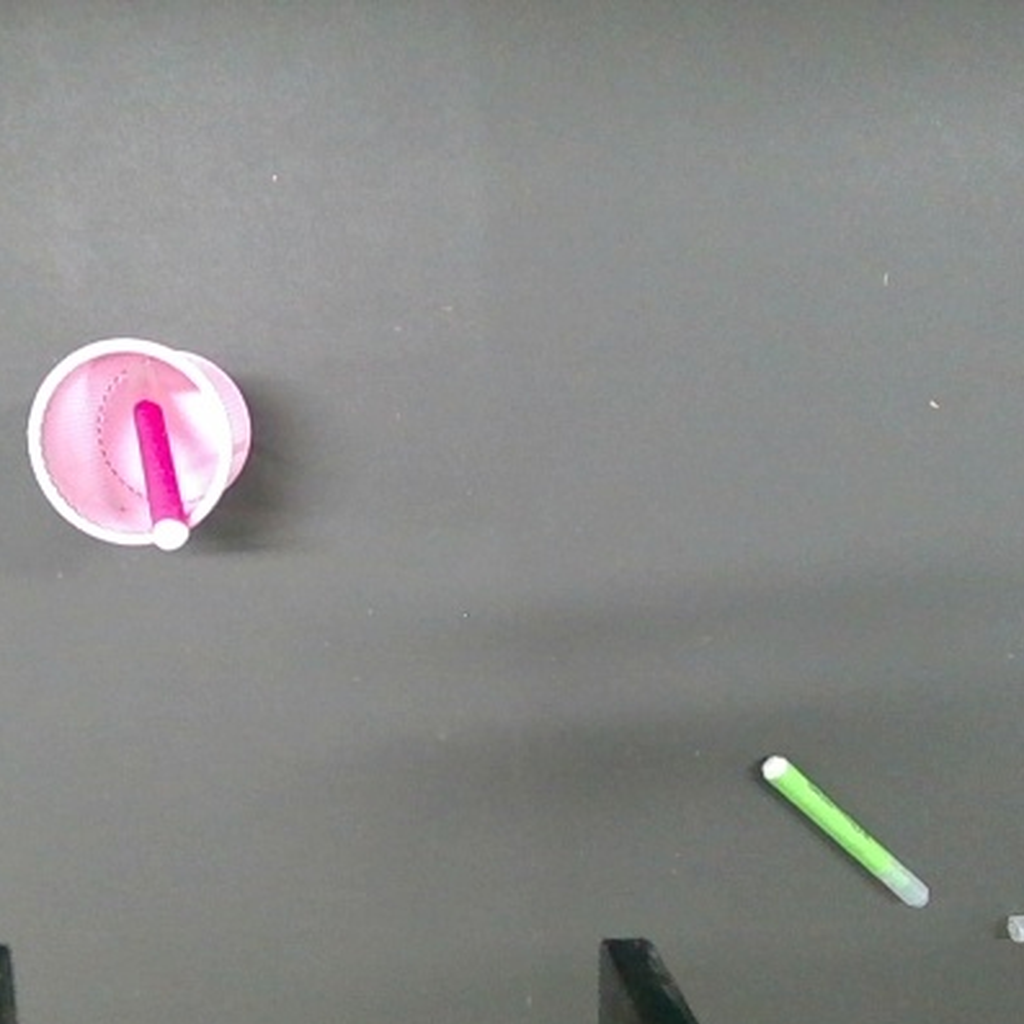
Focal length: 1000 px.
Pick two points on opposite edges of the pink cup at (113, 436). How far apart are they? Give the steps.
True span ≈ 9.3 cm
Endpoints: (33, 412), (235, 474)
Span in pixels = sqrt((235 - 33)^2 + (474 - 412)^2) = 211 px
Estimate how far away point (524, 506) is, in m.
0.546
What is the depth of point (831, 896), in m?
0.605
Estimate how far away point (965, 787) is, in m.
0.587
